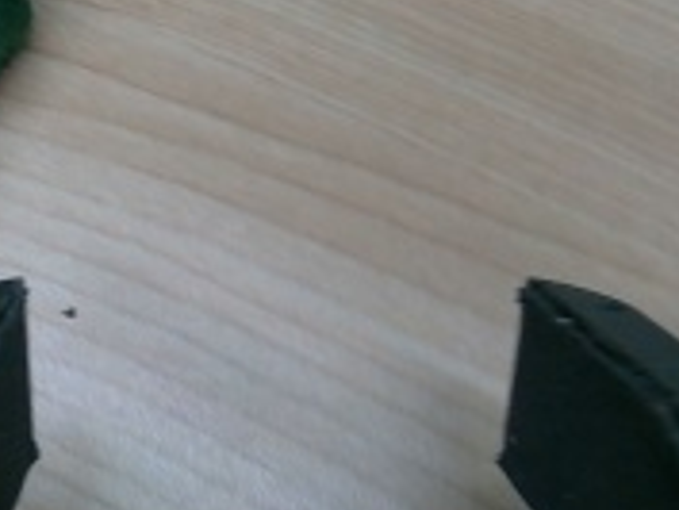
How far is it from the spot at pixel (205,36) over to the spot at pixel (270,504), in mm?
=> 83 mm
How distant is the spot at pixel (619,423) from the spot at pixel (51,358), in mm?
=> 82 mm
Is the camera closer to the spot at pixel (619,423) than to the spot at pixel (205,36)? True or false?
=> True
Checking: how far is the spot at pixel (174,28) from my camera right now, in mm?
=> 151 mm
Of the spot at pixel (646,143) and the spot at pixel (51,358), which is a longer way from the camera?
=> The spot at pixel (646,143)
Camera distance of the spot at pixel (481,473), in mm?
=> 123 mm
